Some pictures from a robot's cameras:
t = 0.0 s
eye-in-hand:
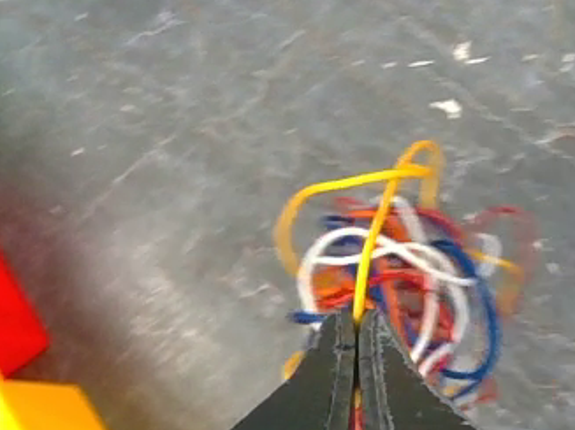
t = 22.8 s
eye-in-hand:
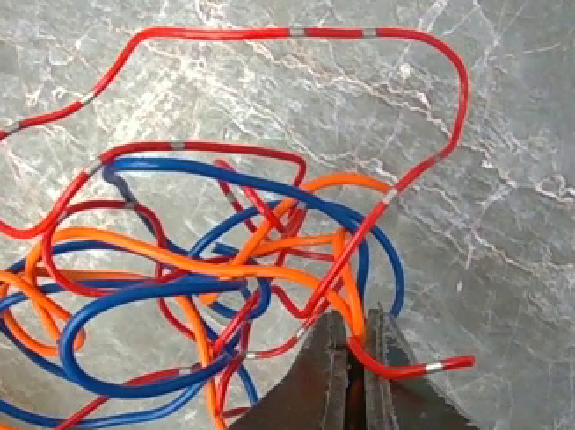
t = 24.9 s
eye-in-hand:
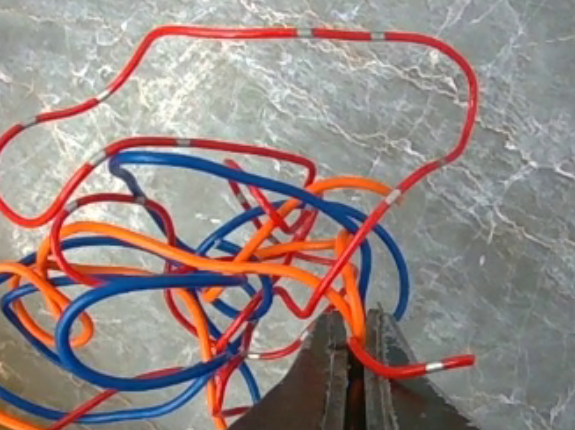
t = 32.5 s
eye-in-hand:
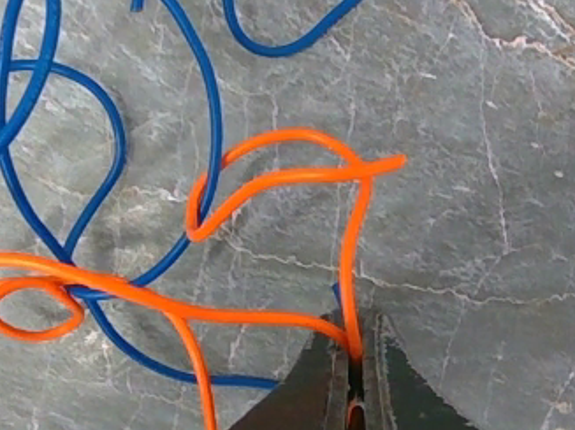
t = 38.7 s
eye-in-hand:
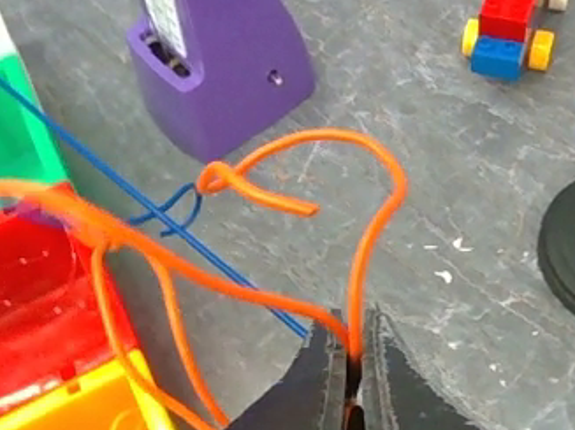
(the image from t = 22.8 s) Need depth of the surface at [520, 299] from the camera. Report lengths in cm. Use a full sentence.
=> From the lens, the surface at [520, 299] is about 18.2 cm away.
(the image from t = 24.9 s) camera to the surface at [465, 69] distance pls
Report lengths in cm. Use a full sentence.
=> The camera's distance to the surface at [465, 69] comes out to 19.4 cm.
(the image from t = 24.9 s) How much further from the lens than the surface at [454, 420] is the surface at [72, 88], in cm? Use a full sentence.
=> Depth-wise, the surface at [72, 88] exceeds the surface at [454, 420] by 12.9 cm.
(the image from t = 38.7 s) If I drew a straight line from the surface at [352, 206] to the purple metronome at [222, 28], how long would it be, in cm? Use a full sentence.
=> Going straight from the surface at [352, 206] to the purple metronome at [222, 28] covers 13.9 cm.
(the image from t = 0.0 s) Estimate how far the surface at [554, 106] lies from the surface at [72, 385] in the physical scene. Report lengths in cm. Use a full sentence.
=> distance from the surface at [72, 385] to the surface at [554, 106] is roughly 21.9 cm
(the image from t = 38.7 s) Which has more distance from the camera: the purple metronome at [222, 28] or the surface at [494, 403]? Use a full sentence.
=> Between the surface at [494, 403] and the purple metronome at [222, 28], the object deeper in the scene is the purple metronome at [222, 28].
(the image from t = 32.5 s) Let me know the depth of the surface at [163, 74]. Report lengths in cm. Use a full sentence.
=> The z-distance from the camera to the surface at [163, 74] is 14.3 cm.
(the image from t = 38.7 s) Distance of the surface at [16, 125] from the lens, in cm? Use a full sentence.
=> The camera is separated from the surface at [16, 125] by 54.2 cm.
